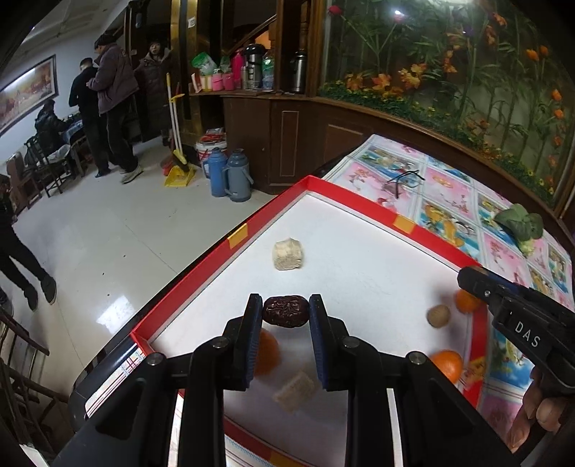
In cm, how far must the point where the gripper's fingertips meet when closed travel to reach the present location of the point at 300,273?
6.9

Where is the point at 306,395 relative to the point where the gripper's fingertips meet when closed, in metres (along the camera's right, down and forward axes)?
(0.013, 0.056, -0.021)

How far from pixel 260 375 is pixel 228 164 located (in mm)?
1432

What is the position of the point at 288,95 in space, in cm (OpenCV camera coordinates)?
(2.3, -93.1, 116.9)

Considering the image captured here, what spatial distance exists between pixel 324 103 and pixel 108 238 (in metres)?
1.717

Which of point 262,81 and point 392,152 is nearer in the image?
point 392,152

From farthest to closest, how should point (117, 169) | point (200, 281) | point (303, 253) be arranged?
1. point (117, 169)
2. point (303, 253)
3. point (200, 281)

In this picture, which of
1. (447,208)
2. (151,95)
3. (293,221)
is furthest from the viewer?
(151,95)

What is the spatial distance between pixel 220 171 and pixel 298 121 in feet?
2.035

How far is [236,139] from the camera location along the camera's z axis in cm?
143.3

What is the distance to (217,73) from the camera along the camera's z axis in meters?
1.220

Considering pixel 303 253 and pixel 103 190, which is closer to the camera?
pixel 303 253

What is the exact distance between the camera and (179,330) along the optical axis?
0.151 meters

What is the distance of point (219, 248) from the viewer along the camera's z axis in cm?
17.9

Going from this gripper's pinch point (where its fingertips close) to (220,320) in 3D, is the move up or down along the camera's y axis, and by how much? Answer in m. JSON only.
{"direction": "down", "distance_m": 0.026}

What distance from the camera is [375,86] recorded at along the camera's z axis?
3.015 feet

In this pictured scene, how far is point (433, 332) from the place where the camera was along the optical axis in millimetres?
161

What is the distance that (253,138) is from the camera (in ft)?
4.441

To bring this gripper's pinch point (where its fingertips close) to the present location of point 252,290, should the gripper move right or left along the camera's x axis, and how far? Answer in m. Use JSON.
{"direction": "left", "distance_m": 0.027}

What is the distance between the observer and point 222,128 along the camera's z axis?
5.440 ft

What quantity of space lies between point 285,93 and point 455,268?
1.419 m

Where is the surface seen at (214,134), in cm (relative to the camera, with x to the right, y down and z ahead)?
(-58.0, -88.8, 159.2)

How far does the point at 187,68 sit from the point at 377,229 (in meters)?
1.993

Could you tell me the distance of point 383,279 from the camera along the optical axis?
0.656ft

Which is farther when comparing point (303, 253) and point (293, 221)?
point (293, 221)

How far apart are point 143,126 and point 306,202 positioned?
3598mm

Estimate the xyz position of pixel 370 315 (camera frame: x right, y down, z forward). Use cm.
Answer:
(7.3, 6.2, 17.2)
